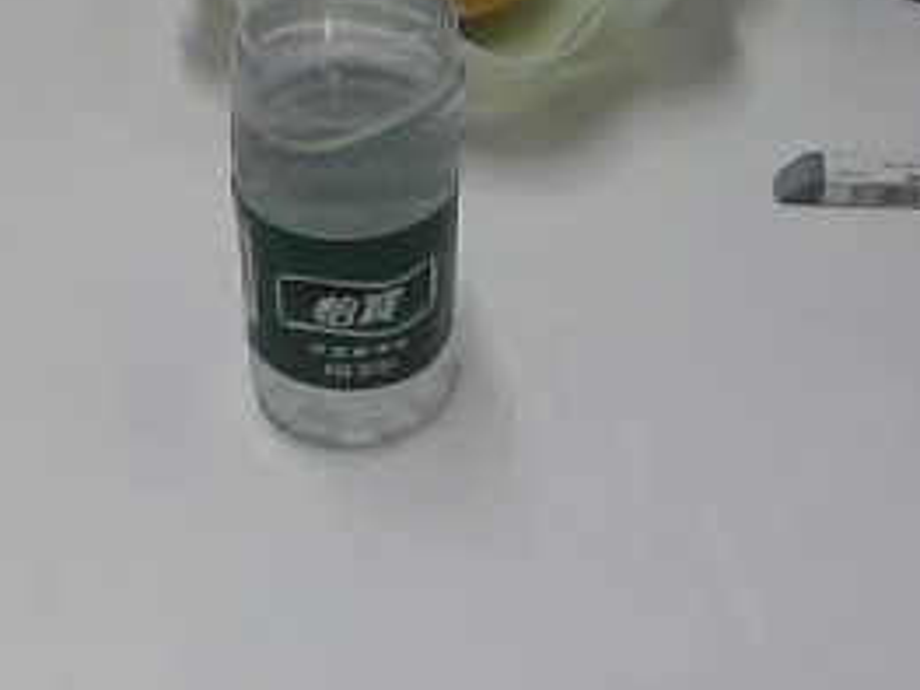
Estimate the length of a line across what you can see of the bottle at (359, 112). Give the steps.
True span: about 5.5 cm
Opposite edges: (232, 112), (460, 112)
Apparent span = 460 - 232 = 228 px
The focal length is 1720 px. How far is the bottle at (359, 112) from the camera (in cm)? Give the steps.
Depth = focal length * true span / apparent span = 1720 * 5.5 / 228 = 41.5 cm
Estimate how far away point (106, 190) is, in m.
0.569
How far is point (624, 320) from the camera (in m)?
0.510
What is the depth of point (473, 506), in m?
0.466
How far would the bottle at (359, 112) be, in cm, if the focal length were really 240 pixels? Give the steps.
Depth = focal length * true span / apparent span = 240 * 5.5 / 228 = 5.8 cm
